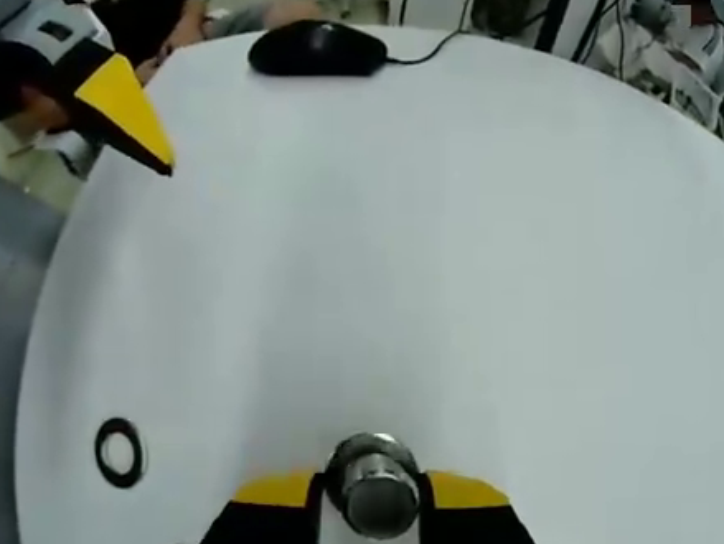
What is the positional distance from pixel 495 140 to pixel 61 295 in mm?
304

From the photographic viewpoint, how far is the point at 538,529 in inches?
4.39

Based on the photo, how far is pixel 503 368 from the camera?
147mm

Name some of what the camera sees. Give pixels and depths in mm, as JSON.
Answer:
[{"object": "large upright bolt", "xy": [375, 488], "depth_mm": 70}]

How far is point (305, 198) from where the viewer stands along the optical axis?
0.188m

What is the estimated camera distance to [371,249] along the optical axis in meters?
0.174

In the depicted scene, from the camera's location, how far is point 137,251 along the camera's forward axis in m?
0.177

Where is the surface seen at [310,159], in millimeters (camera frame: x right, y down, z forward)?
(-30, -69, 202)

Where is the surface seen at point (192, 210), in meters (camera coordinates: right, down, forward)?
(-0.100, -0.039, 0.188)

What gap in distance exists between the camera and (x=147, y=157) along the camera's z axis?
0.298 feet

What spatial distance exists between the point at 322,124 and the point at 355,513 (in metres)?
0.216

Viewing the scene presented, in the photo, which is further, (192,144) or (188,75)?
(188,75)

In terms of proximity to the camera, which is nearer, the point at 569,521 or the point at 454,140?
the point at 569,521

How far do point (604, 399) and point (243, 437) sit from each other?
0.582 feet

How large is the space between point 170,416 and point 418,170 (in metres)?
0.186

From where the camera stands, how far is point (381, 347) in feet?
0.498

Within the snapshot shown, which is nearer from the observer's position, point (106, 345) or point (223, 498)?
point (223, 498)

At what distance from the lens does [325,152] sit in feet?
0.670
